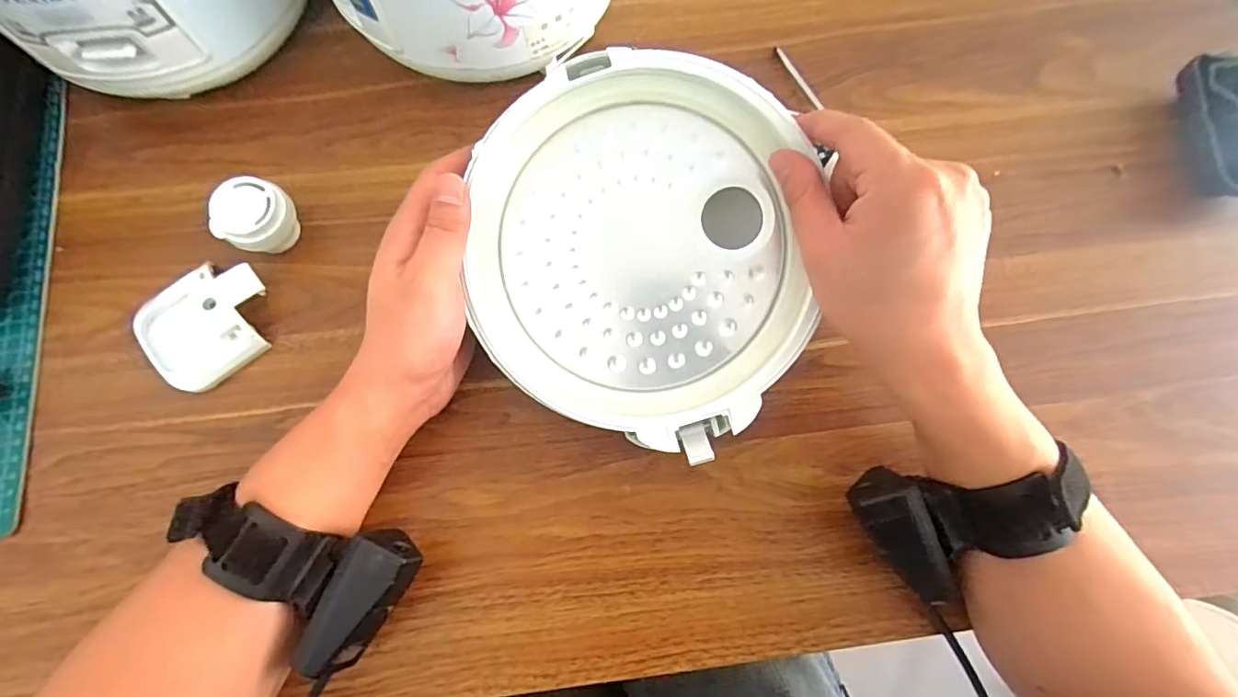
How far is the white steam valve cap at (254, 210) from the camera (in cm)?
34.6
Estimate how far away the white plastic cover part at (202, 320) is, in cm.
33.7
